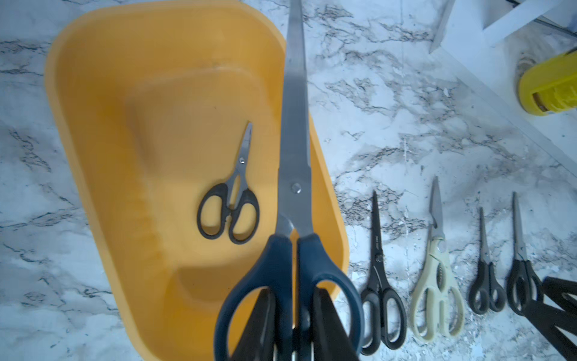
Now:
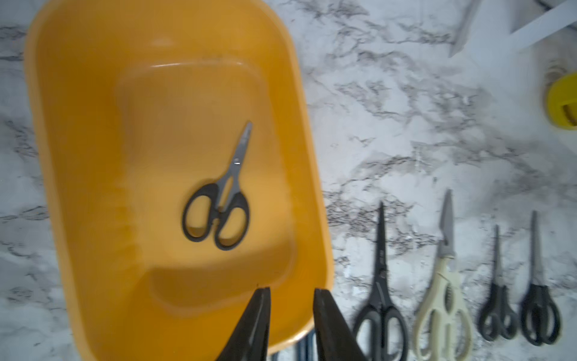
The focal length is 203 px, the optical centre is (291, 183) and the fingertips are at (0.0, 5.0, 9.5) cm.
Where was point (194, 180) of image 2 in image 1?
[204, 182]
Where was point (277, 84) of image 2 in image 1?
[273, 85]
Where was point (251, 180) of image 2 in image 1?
[257, 177]
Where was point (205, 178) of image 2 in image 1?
[214, 179]
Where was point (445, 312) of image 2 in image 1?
[438, 290]
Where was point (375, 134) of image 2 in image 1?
[365, 128]
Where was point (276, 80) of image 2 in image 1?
[271, 82]
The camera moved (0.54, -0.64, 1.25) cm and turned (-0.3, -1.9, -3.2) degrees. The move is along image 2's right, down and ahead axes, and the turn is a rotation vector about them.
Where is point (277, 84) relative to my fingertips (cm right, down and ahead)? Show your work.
Match in image 1: (273, 85)
Lens distortion: small
Corrected for the turn = (273, 85) rotated by (0.3, 1.9, 3.2) degrees = (285, 83)
Disparity in x = 285 - 277 = 8 px, too small to triangulate
Estimated depth ≈ 18.4 cm
Right of the camera ≈ -1.3 cm
Down from the camera ≈ -8.5 cm
Offset = (right, down, depth) - fingertips = (-1.3, -8.5, 18.4) - (0.0, 5.0, 9.5) = (-1.3, -13.5, 8.9) cm
Is that point where the fingertips would close? no
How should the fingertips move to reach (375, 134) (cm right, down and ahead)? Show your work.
Match in image 1: (365, 128)
Lens distortion: small
Corrected for the turn = (365, 128) rotated by (0.3, 1.9, 3.2) degrees = (376, 131)
Disparity in y = 131 - 134 = -3 px, too small to triangulate
Estimated depth ≈ 24.2 cm
Right of the camera ≈ 10.1 cm
Down from the camera ≈ -5.5 cm
Offset = (right, down, depth) - fingertips = (10.1, -5.5, 24.2) - (0.0, 5.0, 9.5) = (10.1, -10.5, 14.7) cm
Is that point where the fingertips would close? no
